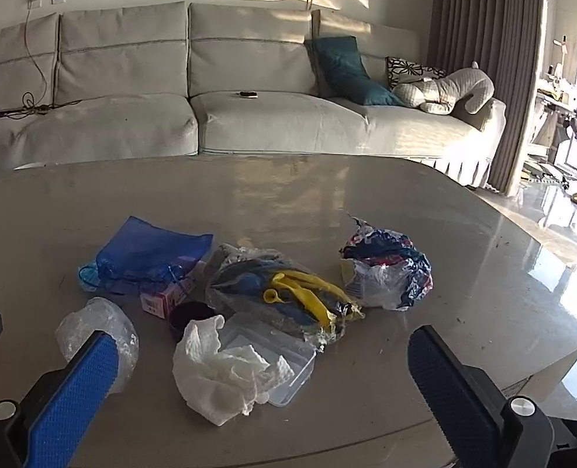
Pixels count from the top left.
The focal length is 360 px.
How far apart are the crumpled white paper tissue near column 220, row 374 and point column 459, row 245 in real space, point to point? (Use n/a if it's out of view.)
454mm
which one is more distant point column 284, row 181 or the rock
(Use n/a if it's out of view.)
n/a
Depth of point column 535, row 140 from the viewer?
2879mm
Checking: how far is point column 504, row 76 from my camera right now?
1800mm
